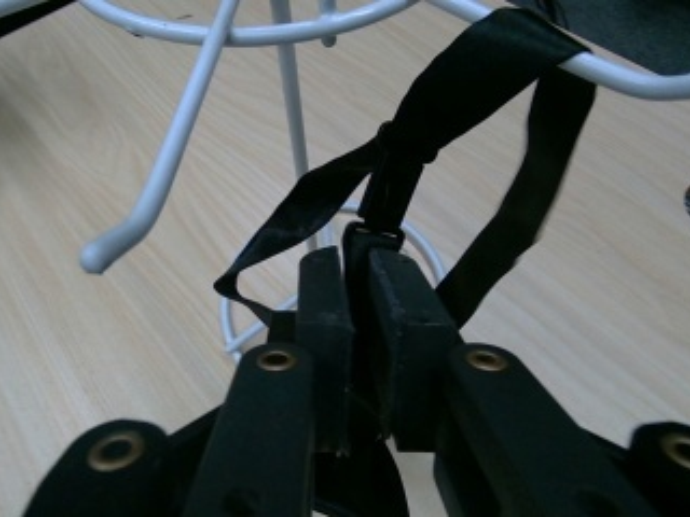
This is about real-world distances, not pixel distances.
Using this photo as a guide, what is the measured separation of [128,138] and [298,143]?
23.9 centimetres

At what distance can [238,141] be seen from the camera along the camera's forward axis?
0.35m

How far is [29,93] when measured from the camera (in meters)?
0.39

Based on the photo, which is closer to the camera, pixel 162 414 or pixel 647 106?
pixel 162 414

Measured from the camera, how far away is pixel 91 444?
57 millimetres

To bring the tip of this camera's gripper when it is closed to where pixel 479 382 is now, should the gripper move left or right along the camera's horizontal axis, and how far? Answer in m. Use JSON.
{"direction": "right", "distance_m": 0.018}

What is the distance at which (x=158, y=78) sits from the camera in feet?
1.28

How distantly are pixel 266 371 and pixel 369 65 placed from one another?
367 mm

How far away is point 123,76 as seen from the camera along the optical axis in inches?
15.57

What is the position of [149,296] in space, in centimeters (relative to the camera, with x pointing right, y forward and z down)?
(-12.3, 28.7, 2.4)

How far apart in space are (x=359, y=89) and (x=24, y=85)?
0.981 feet

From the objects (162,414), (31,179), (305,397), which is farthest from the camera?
(31,179)

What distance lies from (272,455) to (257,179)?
0.29 m

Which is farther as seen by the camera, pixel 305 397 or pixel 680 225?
pixel 680 225

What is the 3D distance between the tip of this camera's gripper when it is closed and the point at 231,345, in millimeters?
164

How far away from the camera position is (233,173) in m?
0.34

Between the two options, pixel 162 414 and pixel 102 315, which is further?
pixel 102 315

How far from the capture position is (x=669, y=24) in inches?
53.65

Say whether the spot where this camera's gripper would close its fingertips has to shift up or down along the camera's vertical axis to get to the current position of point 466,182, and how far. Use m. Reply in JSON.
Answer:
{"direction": "up", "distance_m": 0.059}

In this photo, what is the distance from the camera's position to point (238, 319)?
27.8 centimetres

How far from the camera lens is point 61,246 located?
1.010ft

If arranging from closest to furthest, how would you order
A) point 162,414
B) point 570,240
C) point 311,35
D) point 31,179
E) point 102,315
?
point 311,35
point 162,414
point 102,315
point 570,240
point 31,179

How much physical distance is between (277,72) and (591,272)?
0.916ft

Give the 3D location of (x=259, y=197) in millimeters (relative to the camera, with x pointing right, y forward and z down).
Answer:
(-60, 324, -43)

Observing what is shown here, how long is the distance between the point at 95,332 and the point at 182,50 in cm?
26.7

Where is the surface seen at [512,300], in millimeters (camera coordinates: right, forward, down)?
(97, 282, 25)

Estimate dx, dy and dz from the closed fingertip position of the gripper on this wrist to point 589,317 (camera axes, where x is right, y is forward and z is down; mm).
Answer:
(138, 164, 27)
